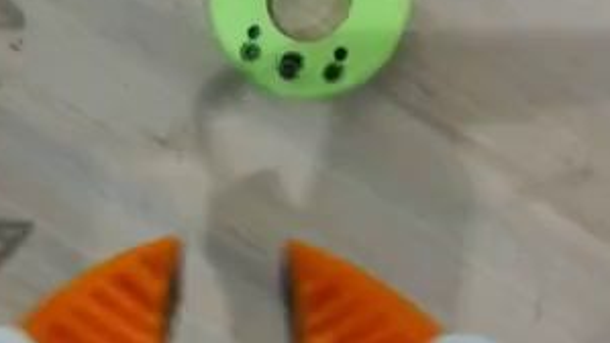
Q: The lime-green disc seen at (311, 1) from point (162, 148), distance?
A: around 9.9 cm
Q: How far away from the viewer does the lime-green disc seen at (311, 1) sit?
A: around 35.2 cm
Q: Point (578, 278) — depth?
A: around 38.1 cm
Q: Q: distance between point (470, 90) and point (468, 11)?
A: around 3.6 cm
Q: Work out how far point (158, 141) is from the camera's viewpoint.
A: around 36.2 cm
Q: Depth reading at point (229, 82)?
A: around 35.9 cm
